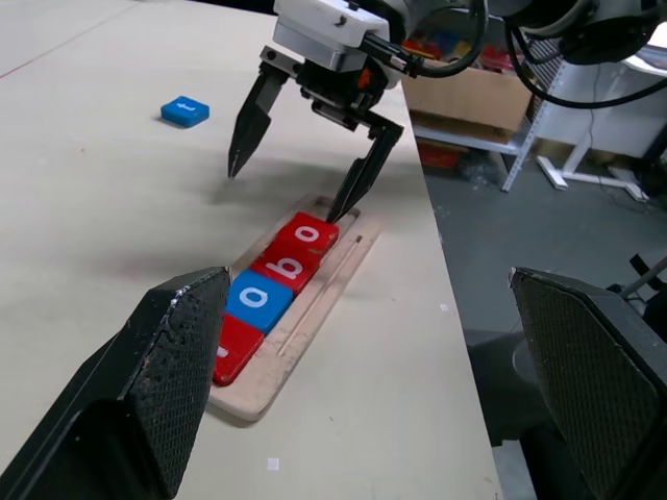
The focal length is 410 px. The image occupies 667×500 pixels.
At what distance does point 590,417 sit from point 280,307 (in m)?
0.169

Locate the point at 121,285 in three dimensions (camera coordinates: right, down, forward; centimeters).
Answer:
(-11.9, 1.9, 23.1)

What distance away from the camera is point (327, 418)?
19.2cm

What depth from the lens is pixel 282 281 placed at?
240mm

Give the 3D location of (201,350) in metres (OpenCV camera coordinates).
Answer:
(-0.026, 0.020, 0.083)

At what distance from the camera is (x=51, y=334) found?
0.202m

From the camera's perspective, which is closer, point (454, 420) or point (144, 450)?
point (144, 450)

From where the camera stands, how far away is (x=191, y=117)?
362mm

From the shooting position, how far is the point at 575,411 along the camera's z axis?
75 millimetres

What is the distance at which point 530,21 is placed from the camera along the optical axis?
0.982 ft

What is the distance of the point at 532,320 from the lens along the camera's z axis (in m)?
0.094

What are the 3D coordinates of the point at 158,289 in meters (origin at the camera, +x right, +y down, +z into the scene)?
(-0.032, 0.007, 0.076)

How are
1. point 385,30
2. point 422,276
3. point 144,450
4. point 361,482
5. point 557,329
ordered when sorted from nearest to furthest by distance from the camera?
point 144,450 → point 557,329 → point 361,482 → point 385,30 → point 422,276

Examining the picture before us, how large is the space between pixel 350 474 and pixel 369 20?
21.8 cm

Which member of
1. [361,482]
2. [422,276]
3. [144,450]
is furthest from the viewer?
[422,276]

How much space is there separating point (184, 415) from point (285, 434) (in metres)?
0.121

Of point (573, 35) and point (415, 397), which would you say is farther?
point (573, 35)

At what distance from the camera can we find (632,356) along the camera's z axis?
64 millimetres

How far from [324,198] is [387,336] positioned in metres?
0.128

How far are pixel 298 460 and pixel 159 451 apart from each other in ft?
0.414

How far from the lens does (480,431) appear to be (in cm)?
20.1

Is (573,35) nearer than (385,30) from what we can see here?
No

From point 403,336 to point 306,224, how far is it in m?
0.101
